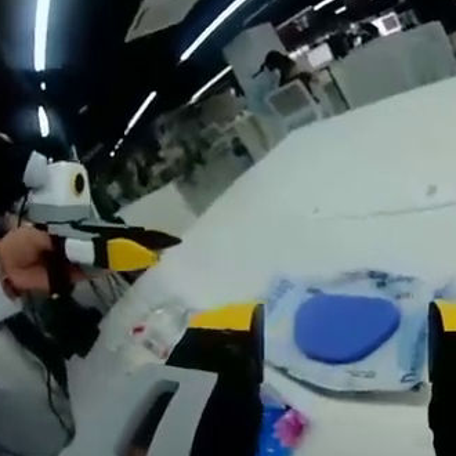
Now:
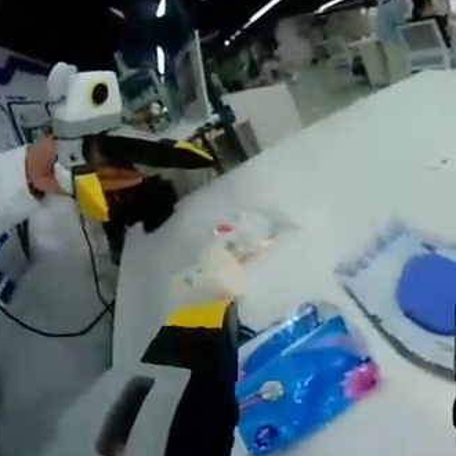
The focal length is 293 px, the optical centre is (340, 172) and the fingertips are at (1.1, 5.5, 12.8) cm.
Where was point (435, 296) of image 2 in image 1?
[333, 330]
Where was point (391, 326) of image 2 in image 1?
[299, 371]
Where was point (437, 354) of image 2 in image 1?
[349, 382]
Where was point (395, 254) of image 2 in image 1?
[285, 308]
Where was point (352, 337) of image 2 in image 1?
[266, 392]
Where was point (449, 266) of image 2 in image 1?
[337, 300]
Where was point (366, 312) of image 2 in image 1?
[274, 366]
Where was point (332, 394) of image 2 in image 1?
[269, 447]
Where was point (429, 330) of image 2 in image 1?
[335, 363]
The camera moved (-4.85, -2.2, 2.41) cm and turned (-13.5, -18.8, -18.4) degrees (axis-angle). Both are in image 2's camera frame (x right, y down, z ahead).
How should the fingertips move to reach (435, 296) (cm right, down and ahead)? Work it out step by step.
Match in image 1: (333, 330)
Lens distortion: too large to triangulate
Estimated depth ≈ 23.3 cm
Right of the camera ≈ 8.5 cm
Down from the camera ≈ 11.0 cm
Offset = (right, down, depth) - fingertips = (8.5, 11.0, 23.3) - (1.1, 5.5, 12.8) = (7.4, 5.5, 10.5) cm
Between the fingers? no
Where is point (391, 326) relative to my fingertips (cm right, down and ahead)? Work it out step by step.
Match in image 1: (299, 371)
Lens distortion: too large to triangulate
Estimated depth ≈ 22.1 cm
Right of the camera ≈ 4.4 cm
Down from the camera ≈ 13.1 cm
Offset = (right, down, depth) - fingertips = (4.4, 13.1, 22.1) - (1.1, 5.5, 12.8) = (3.3, 7.6, 9.3) cm
Between the fingers? no
